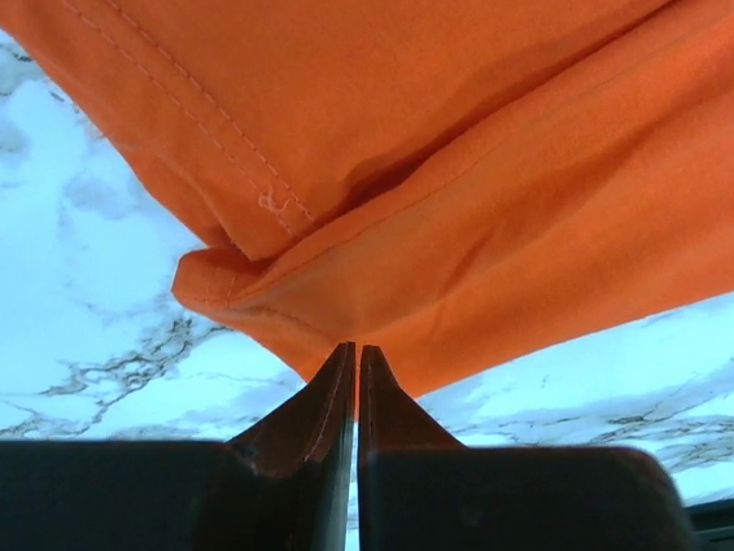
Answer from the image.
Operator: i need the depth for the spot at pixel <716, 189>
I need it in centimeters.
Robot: Looks like 13 cm.
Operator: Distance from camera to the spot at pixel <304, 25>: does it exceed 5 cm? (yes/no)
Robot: Yes
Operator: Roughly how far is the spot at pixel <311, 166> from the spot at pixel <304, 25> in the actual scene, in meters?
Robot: I'd say 0.03 m.
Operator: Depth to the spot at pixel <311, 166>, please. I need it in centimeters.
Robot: Looks like 13 cm.
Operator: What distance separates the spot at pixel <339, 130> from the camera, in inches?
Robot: Approximately 5 in.
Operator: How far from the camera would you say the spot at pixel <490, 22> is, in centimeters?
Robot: Roughly 10 cm.
